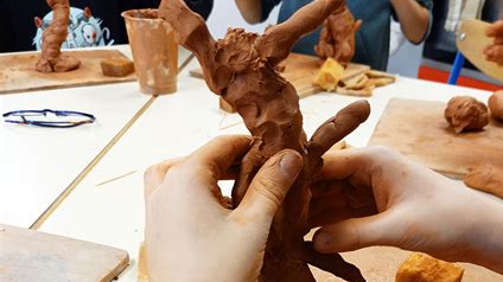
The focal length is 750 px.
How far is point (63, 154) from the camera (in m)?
0.862
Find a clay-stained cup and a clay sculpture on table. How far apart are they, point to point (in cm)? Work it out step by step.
Clay-stained cup: at (153, 51), depth ≈ 101.5 cm
Clay sculpture on table: at (287, 245), depth ≈ 60.3 cm
Difference in the image plane ≈ 27.6 cm
Depth difference = 101.5 − 60.3 = 41.2 cm
Total distance = √(difference in the image plane² + depth difference²) = √(27.6² + 41.2²) = 49.6 cm
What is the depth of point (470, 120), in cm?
94.4
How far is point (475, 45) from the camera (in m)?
1.230
